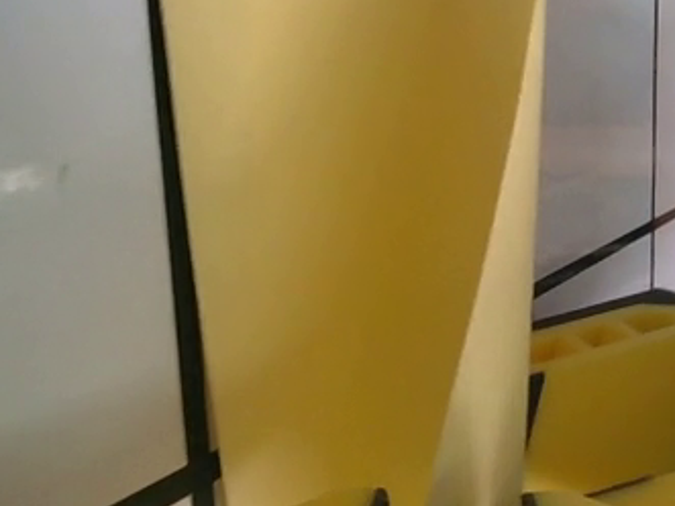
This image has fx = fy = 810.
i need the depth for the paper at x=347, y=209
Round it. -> 11 centimeters
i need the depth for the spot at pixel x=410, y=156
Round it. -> 11 centimeters
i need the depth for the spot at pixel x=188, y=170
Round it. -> 10 centimeters
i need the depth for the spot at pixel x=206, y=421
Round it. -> 11 centimeters
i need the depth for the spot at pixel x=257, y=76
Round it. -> 11 centimeters
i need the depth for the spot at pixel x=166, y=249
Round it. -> 10 centimeters
